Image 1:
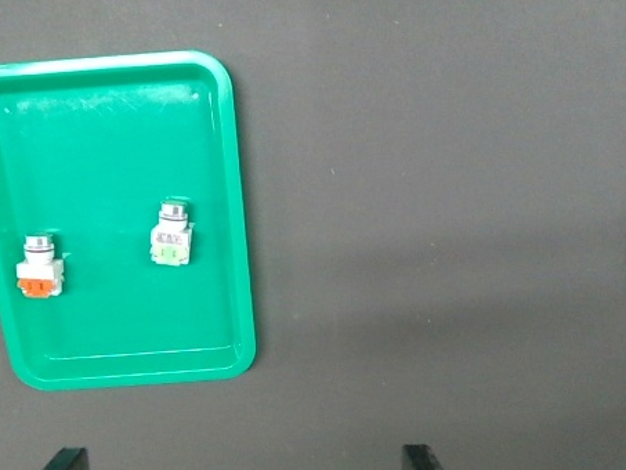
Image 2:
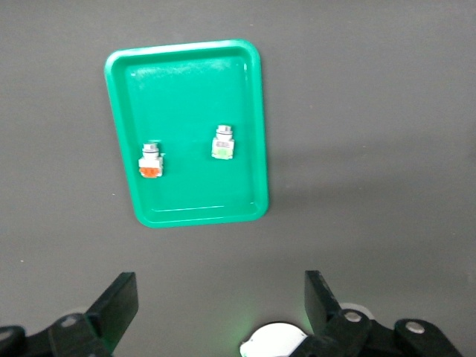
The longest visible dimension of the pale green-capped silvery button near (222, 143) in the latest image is 0.063 metres.
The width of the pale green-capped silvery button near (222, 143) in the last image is 0.038 metres.
